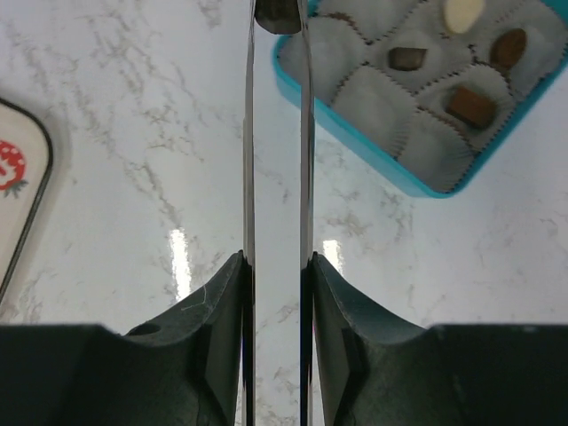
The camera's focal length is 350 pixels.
**How far from the camera would you say the spot at (508, 244) is?**
31.9 cm

**The spot at (508, 244) to the spot at (500, 97), how far?**
13.3 cm

**How far is the spot at (288, 162) located from the spot at (82, 216)?**
20.6 cm

**From the camera, how far is the spot at (288, 162)?**
32.3 cm

**Depth of the spot at (500, 97) minus depth of the spot at (91, 372)?**
25.1 cm

**Tell me the distance from the viewpoint to the spot at (369, 256).**
32.5 cm

**Would the spot at (276, 271) be more than 20 cm from the camera in this shot? Return a boolean.**
true

